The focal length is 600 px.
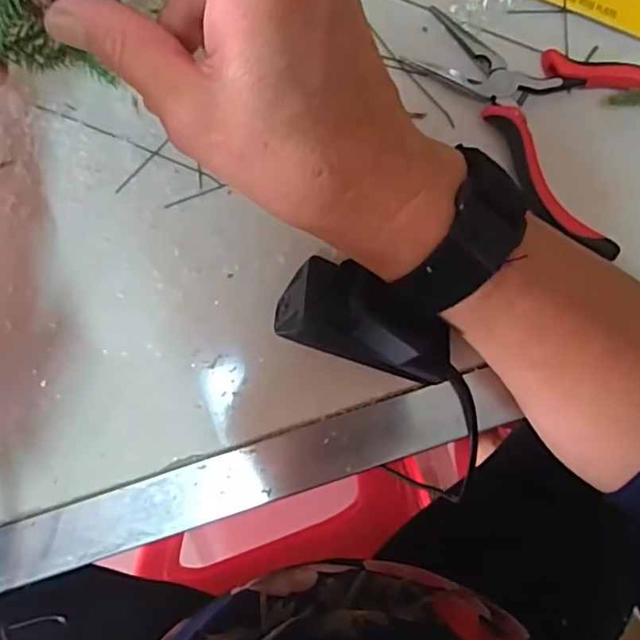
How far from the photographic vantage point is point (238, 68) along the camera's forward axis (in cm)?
16.1

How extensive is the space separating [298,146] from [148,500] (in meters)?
0.179

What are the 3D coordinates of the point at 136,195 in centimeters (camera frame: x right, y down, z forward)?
(-8.2, -5.5, 26.4)

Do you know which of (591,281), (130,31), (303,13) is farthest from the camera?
(591,281)

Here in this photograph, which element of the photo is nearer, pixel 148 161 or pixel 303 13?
pixel 303 13

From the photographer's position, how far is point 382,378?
274 mm

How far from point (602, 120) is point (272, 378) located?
0.635 feet

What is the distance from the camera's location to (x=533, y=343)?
211mm

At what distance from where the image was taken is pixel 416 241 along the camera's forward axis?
190 mm

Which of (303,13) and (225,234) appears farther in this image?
(225,234)

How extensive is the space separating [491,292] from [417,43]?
0.436ft

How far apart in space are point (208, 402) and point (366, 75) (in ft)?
0.515

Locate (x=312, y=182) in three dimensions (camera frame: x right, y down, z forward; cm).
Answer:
(-0.2, -4.1, 17.7)

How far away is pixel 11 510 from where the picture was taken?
26.6 cm

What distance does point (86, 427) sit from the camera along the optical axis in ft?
0.877

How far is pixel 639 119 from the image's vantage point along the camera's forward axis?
27.5cm

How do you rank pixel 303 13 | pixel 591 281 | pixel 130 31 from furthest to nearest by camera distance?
1. pixel 591 281
2. pixel 130 31
3. pixel 303 13

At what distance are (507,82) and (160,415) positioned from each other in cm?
21.3

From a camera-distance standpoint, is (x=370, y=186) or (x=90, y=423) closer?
(x=370, y=186)

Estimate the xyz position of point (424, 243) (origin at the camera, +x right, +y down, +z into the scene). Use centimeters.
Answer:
(3.3, -2.4, 19.0)

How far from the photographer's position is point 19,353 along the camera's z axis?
265mm

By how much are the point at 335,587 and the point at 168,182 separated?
10.65 inches

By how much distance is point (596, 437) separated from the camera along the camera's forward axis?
22.9 centimetres
